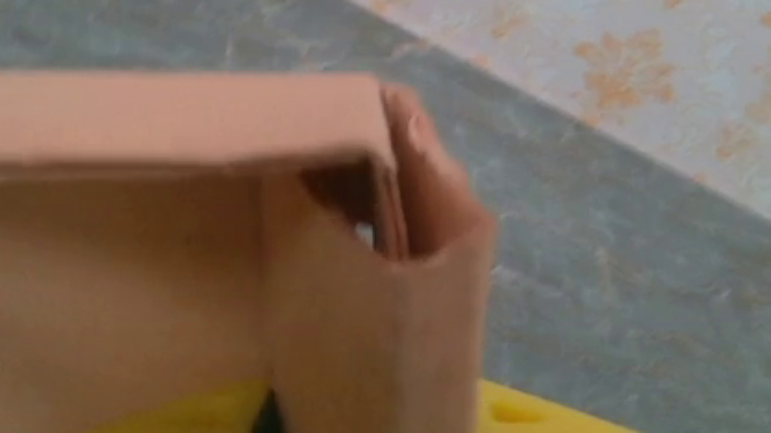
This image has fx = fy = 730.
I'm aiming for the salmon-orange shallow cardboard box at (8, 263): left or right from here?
Left, judging by the image.
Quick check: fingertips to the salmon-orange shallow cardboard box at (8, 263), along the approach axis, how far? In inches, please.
1.1 in from the fingertips.
